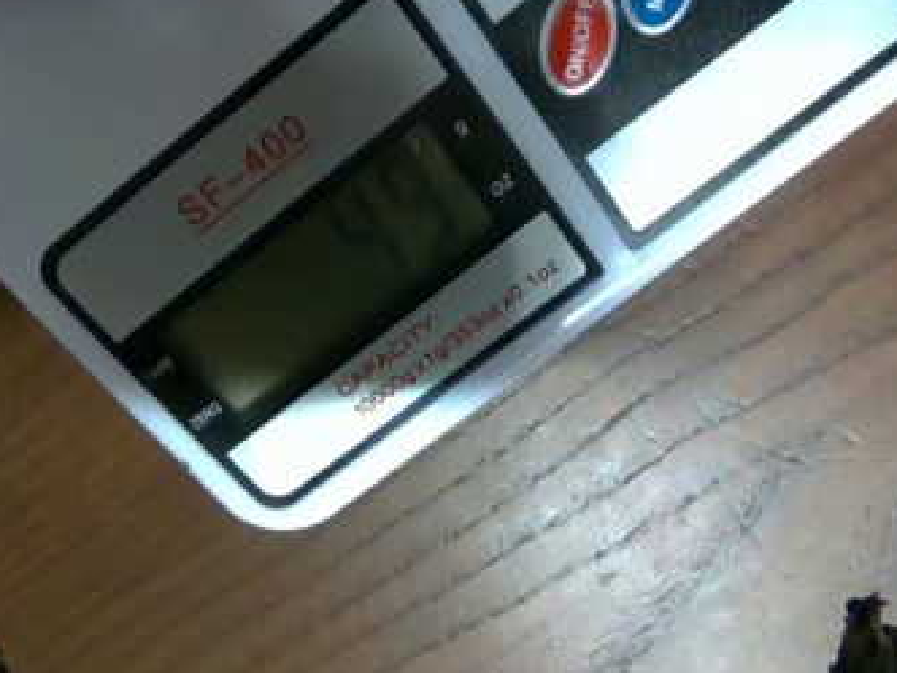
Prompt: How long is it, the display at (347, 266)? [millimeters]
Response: Maybe 51 mm.

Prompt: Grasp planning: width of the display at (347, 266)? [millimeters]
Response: About 21 mm, judging by the image.

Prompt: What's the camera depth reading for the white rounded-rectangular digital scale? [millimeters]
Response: About 130 mm from the camera.

